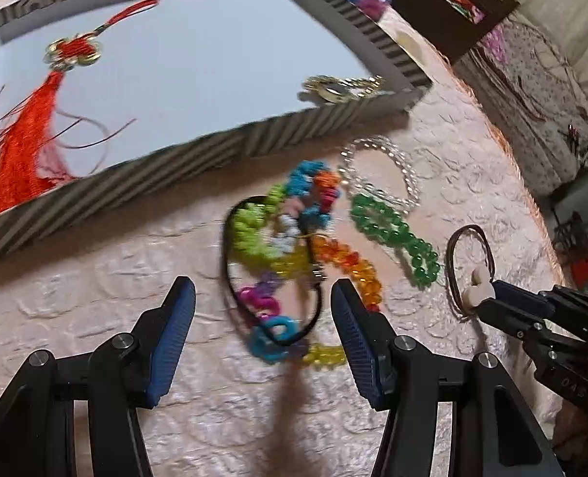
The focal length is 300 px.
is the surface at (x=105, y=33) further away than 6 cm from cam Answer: Yes
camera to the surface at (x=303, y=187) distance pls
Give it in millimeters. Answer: 154
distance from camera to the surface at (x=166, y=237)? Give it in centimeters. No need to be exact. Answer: 13
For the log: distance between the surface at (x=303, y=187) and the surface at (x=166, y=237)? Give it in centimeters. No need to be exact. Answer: 7
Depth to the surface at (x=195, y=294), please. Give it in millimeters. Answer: 120
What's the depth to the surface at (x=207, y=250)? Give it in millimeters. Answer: 140
